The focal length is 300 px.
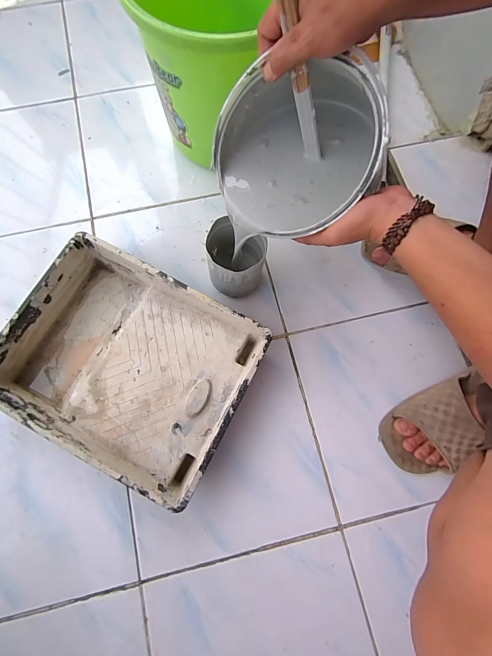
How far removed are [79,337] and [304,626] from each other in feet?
1.804

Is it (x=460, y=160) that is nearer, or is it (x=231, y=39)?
(x=231, y=39)

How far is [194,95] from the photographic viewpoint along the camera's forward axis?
1.397 ft

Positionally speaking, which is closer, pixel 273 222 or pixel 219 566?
pixel 273 222

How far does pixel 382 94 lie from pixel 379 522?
1.796 ft

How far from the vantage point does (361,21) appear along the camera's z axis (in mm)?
254

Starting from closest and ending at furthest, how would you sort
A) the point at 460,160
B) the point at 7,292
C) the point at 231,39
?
the point at 231,39, the point at 7,292, the point at 460,160

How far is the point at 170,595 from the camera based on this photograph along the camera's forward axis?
0.441 meters

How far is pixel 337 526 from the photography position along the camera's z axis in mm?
470

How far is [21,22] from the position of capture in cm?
67.3

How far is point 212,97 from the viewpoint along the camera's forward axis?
418 mm

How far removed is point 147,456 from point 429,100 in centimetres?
88.7

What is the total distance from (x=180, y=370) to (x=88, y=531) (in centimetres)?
27.3

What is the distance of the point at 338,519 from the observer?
1.556 ft

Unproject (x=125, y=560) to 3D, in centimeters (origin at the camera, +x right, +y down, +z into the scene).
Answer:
(-17.8, 34.0, 44.7)

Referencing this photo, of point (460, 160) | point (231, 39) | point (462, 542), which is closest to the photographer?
point (462, 542)

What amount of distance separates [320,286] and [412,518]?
38.5cm

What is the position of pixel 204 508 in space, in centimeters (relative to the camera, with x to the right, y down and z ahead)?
(-6.5, 27.3, 46.5)

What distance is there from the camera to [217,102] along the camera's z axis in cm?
42.4

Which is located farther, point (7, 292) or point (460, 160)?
point (460, 160)

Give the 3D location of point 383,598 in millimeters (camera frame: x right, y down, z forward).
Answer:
(194, 384, 453)

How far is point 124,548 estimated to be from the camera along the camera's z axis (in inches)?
17.67

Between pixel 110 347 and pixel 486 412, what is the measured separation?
49.1 cm
